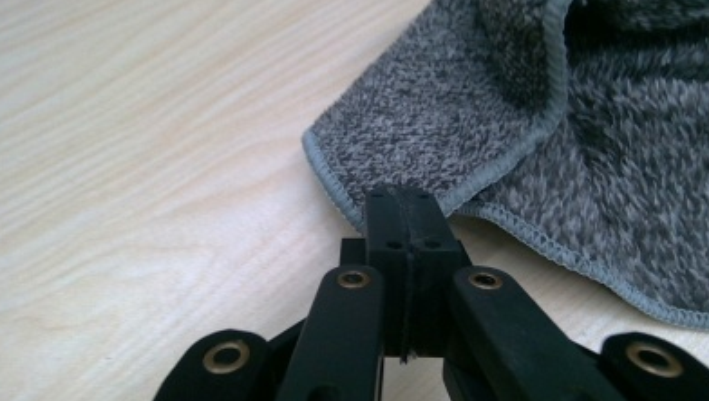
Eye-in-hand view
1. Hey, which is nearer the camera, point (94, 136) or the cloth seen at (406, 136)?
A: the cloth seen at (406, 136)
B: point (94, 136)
A: the cloth seen at (406, 136)
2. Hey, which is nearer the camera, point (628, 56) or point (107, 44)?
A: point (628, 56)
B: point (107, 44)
A: point (628, 56)
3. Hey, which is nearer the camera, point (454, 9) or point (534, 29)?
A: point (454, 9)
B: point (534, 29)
B: point (534, 29)
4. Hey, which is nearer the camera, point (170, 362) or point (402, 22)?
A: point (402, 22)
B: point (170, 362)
B: point (170, 362)
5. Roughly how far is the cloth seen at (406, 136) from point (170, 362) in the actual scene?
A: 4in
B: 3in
A: 4in
